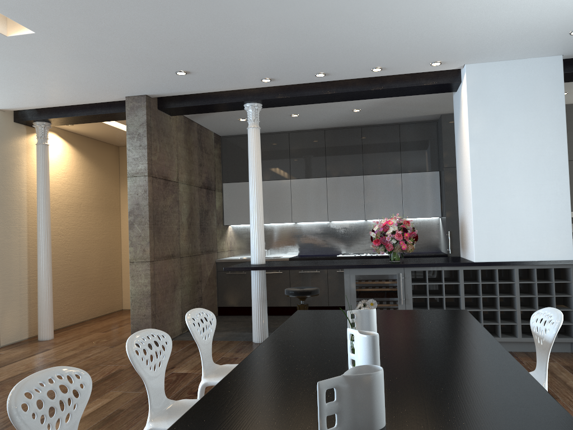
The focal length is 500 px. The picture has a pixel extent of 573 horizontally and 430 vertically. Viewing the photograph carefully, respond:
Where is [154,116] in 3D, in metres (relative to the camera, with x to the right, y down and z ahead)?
(-1.61, -1.21, 6.08)

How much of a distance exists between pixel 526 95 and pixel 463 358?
380 cm

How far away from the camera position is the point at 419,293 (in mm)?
5493

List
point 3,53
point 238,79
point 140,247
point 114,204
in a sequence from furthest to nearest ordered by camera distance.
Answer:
point 114,204, point 140,247, point 238,79, point 3,53

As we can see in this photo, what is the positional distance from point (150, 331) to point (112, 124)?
5614 mm

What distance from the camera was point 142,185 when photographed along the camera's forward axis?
5857 mm

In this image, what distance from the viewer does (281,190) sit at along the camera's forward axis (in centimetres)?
828

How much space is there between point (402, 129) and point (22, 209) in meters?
5.68

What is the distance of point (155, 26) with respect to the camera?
3.97 m

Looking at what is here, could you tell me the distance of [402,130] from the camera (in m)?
7.91

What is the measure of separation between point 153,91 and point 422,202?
4396 millimetres

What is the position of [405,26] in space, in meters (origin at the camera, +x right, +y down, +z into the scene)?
(0.99, -1.58, 4.14)

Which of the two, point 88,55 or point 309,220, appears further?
point 309,220

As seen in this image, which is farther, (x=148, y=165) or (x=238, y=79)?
(x=148, y=165)

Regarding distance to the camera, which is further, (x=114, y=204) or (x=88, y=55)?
(x=114, y=204)

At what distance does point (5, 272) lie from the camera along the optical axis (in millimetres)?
6313

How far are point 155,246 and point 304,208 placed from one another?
2.94 meters

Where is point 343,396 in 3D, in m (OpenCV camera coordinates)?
(0.16, 0.52, 1.41)

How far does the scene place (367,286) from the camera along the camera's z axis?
5.36m

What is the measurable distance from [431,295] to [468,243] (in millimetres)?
741

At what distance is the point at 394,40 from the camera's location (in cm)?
445

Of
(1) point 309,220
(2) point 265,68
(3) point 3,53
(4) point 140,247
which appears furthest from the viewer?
(1) point 309,220

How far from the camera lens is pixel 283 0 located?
3.62 meters
